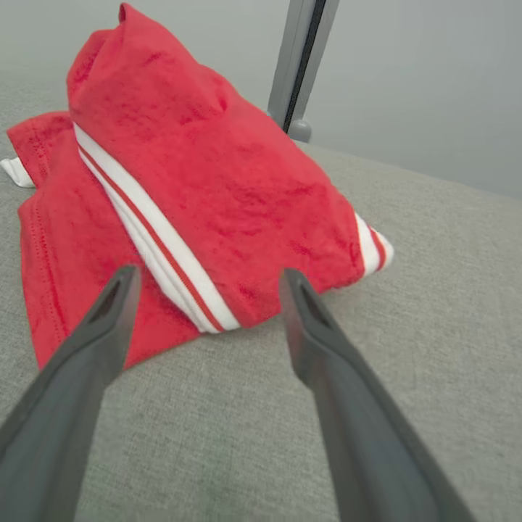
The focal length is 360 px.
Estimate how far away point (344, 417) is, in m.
0.07
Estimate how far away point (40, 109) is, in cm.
34.5
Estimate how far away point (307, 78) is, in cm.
57.1
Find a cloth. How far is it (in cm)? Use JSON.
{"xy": [167, 169], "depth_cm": 18.3}
